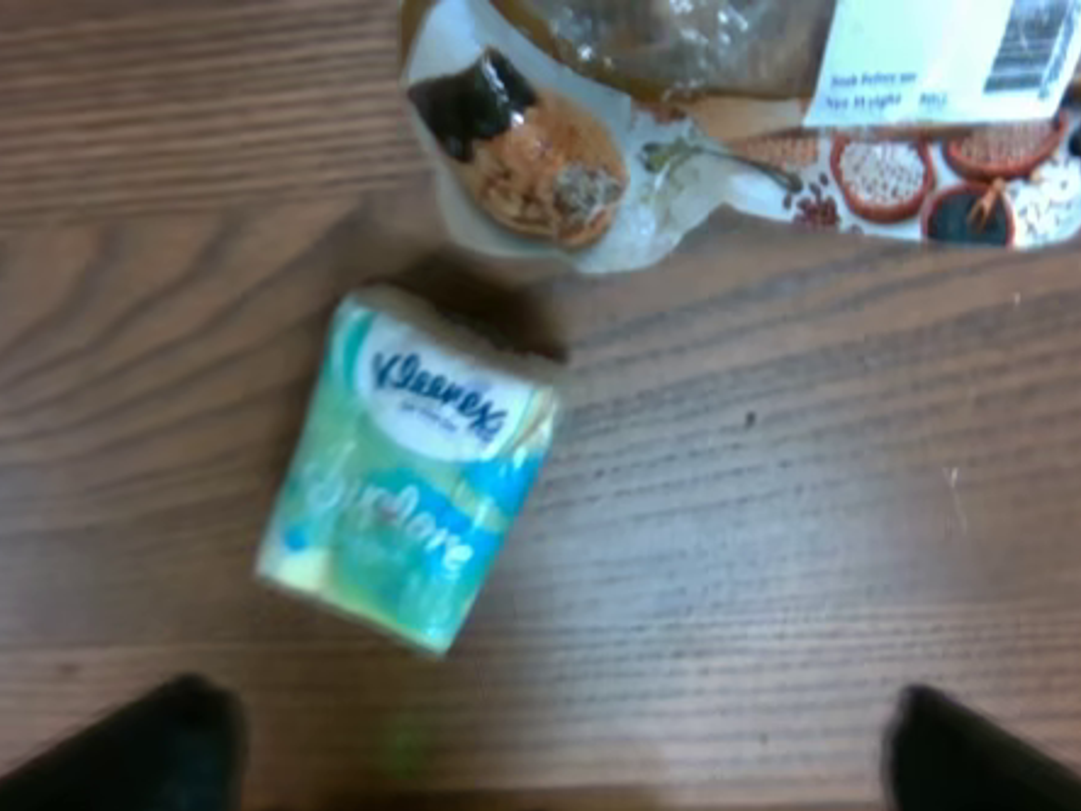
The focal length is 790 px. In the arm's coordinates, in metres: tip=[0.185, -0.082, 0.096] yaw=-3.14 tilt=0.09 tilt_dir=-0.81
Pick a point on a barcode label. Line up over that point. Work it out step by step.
Barcode label: at (1031, 52)
Where the gripper would land: (579, 407)
Offset right in the picture ≈ 0.078 m
Offset up in the picture ≈ 0.079 m
Picture right, in the arm's axes = (cos(yaw), sin(yaw)) = (cos(-3.14), sin(-3.14)) = (-1.000, -0.002)
Picture up, in the arm's axes = (-sin(yaw), cos(yaw)) = (0.002, -1.000)
Move = offset right * picture right + offset up * picture up = 0.078 * (-1.000, -0.002) + 0.079 * (0.002, -1.000) = (-0.078, -0.079) m
Target = tip + move = (0.185, -0.082) + (-0.078, -0.079) = (0.107, -0.161) m
Length of the move = sqrt((-0.078)^2 + (-0.079)^2) = 0.111 m
Lined up to begin with (within 0.02 m)? 0.111 >= 0.02, so no
